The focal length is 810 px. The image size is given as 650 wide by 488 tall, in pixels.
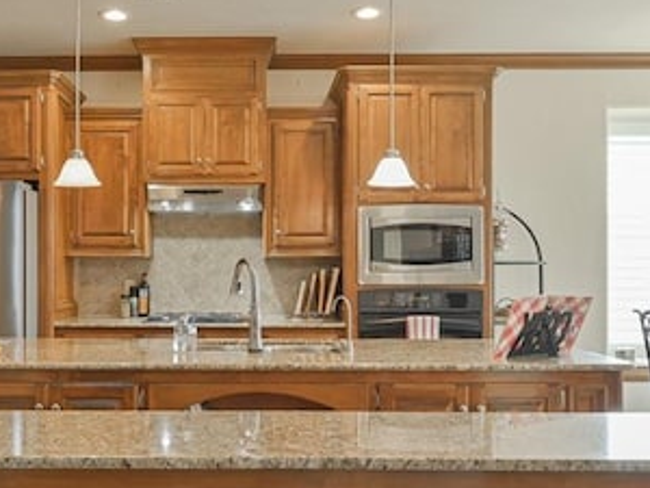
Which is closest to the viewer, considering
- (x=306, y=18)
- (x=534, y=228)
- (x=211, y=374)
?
(x=211, y=374)

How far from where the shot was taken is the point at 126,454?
1.40 metres

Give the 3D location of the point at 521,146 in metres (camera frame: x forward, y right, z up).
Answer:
(5.75, 1.33, 0.67)

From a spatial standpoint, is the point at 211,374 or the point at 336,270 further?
the point at 336,270

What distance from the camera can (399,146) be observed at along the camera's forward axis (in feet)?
16.3

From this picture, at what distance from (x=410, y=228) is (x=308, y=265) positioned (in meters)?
0.86

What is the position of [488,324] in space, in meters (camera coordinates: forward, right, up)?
(5.03, 0.97, -0.48)

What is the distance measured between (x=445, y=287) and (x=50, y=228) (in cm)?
240

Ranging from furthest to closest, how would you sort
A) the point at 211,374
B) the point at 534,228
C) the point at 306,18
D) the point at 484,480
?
1. the point at 534,228
2. the point at 306,18
3. the point at 211,374
4. the point at 484,480

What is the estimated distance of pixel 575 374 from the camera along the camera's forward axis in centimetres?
307

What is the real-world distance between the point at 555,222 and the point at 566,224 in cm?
8

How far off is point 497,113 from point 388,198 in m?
1.24

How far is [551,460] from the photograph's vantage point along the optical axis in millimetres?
1453

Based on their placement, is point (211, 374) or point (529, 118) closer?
point (211, 374)

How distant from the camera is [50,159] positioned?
15.6ft

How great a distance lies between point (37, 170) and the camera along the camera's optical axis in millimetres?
4737

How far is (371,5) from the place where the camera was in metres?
4.45

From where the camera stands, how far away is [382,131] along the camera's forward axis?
16.3 feet

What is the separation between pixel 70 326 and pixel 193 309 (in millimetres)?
940

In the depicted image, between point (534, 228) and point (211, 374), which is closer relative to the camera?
point (211, 374)

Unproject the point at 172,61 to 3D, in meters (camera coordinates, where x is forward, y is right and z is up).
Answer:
(4.97, -0.96, 1.13)

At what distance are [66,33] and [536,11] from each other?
2736 millimetres

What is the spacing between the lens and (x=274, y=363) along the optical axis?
2.99 m
